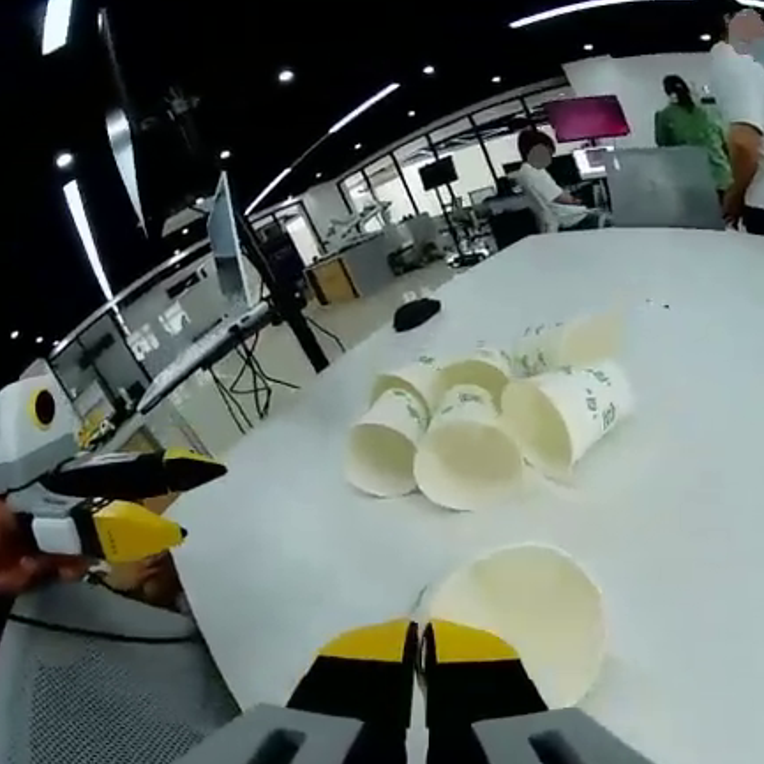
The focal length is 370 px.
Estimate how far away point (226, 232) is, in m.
0.498
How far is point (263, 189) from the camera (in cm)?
440.0
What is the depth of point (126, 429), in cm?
132.1
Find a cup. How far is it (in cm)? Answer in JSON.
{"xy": [468, 459], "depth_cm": 25.0}
